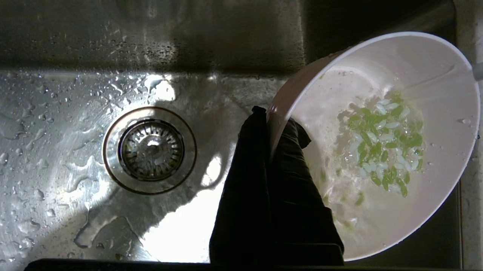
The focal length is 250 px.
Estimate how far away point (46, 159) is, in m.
0.290
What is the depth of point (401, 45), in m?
0.124
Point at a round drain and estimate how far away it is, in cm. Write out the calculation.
Location: (149, 144)
Edge pixels: (106, 165), (193, 136)
Size in pixels = sqrt((193 - 106)^2 + (165 - 136)^2) = 92 px
Actual size: about 11.6 cm
Depth = focal length * actual size / size in pixels = 250 * 11.6 / 92 = 31.5 cm
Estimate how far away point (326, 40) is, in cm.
25.3
